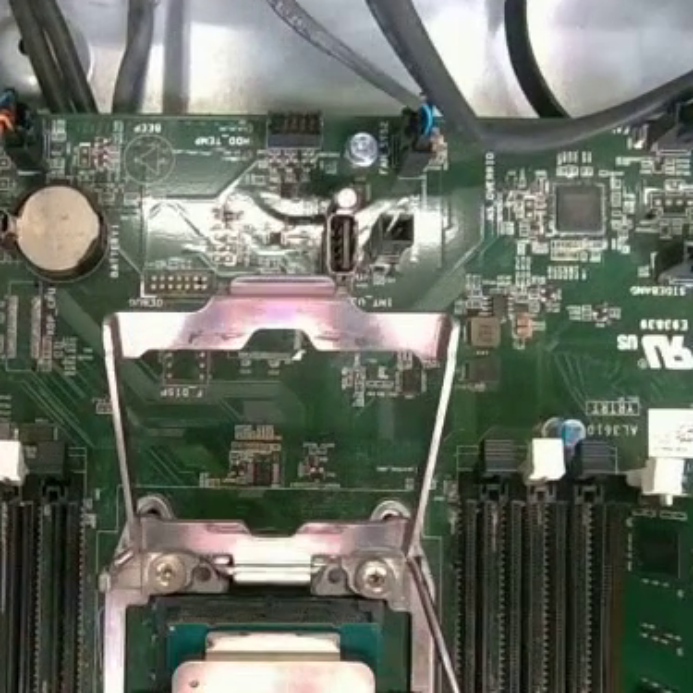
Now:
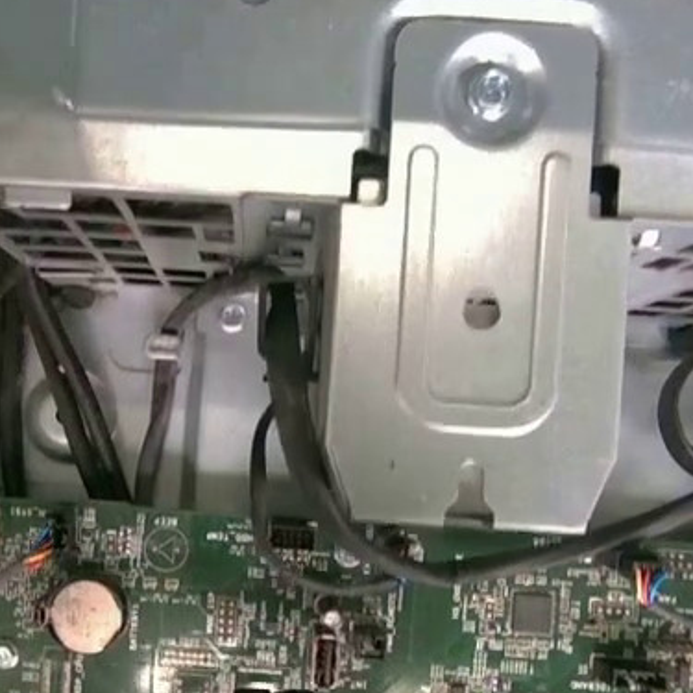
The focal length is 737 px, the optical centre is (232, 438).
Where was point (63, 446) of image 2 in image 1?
[29, 83]
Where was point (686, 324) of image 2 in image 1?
out of view
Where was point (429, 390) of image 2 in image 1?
out of view
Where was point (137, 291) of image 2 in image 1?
out of view
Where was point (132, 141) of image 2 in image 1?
out of view
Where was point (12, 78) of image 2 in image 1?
out of view
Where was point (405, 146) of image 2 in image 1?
out of view
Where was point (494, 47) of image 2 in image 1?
out of view
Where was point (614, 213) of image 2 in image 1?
out of view
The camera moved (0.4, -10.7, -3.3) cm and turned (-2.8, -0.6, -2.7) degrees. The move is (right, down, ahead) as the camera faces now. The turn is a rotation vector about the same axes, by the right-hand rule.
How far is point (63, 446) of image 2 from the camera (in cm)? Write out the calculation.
Match in image 1: (29, 83)
Lens distortion: small
Corrected for the turn = (29, 83) rotated by (2.8, 0.6, 2.7) degrees = (50, 29)
Shift in y = 29 − 446 = -417 px
Pixels from centre = 29 − 438 = -409 px
Depth = (focal length × move down − pixels from centre × move ahead) ÷ shift = (737 × (-10.7) − (-409) × (-3.3)) ÷ (-417) = (-7885.9 − 1349.7) ÷ (-417) = -9235.6 ÷ (-417) = 22.1 cm
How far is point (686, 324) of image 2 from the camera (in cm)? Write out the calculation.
Match in image 1: out of view, so can't triangulate
Depth by eye ≈ 21.3 cm
